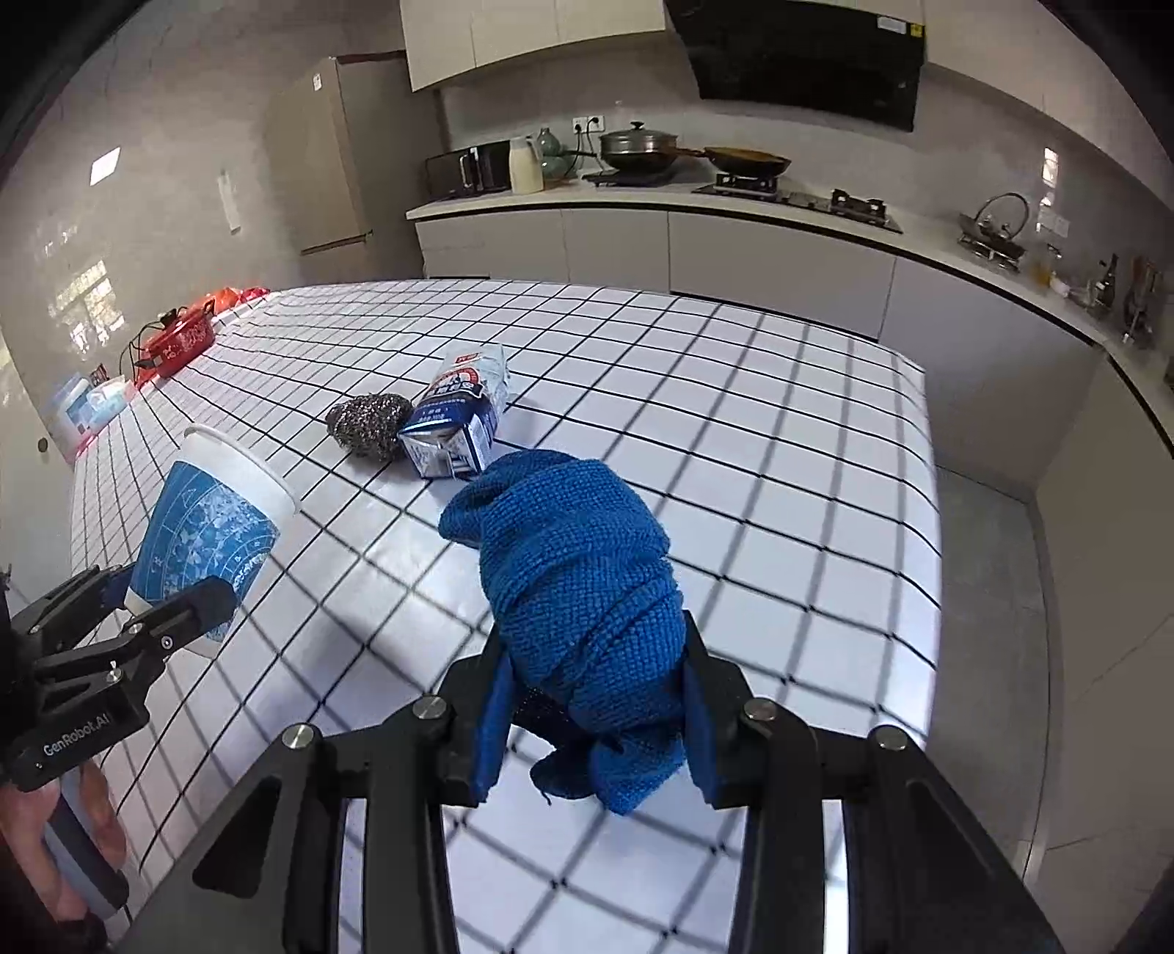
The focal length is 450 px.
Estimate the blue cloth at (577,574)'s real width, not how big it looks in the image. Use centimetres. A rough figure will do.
Roughly 4 cm.
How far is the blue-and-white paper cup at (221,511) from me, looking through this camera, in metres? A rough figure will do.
About 0.13 m.
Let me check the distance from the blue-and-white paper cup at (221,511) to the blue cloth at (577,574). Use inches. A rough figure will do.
About 6 in, straight-line.
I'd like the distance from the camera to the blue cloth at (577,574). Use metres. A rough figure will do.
0.10 m, roughly.
